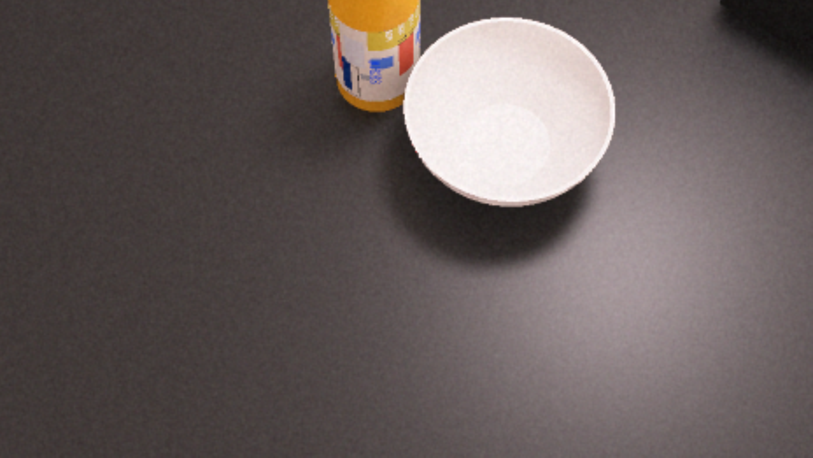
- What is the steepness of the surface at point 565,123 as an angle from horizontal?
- Approximately 45 deg
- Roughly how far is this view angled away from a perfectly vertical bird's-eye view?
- Approximately 24 deg
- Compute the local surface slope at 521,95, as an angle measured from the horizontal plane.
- Approximately 42 deg
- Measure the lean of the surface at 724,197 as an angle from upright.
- Approximately 90 deg
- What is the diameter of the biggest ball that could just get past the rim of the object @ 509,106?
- Approximately 14 cm
